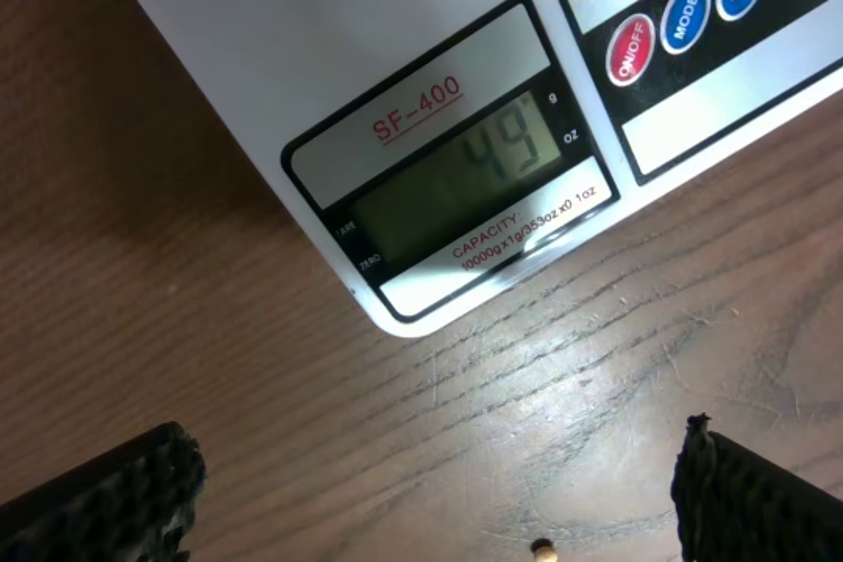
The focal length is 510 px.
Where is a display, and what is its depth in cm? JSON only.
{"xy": [416, 211], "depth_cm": 12.9}
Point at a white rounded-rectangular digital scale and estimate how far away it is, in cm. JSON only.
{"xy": [461, 130], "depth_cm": 12.2}
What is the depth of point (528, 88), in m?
0.120
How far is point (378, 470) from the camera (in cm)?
17.2
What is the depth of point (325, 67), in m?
0.114
